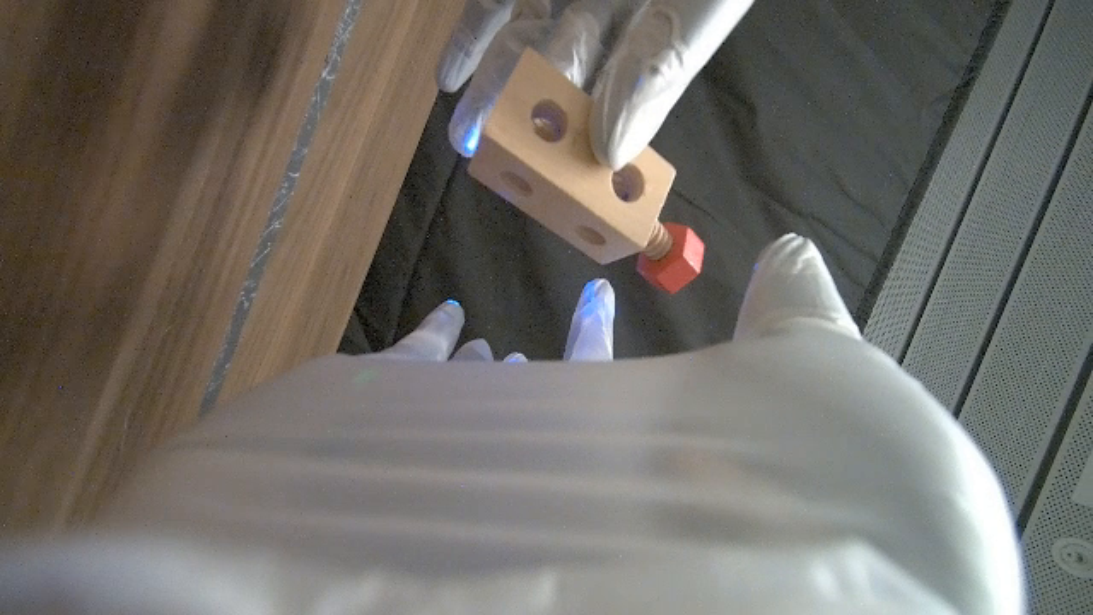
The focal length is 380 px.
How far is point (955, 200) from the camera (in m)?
1.272
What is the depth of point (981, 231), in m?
1.251
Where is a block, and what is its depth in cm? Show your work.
Position in the image: (569, 158)
Opposite edges: (494, 107), (656, 219)
Span in the image = sqrt((656 - 494)^2 + (219 - 107)^2) = 197 px
True span: about 5.6 cm
Depth = focal length * true span / span in the image = 380 * 5.6 / 197 = 10.8 cm
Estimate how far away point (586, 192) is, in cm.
11.2
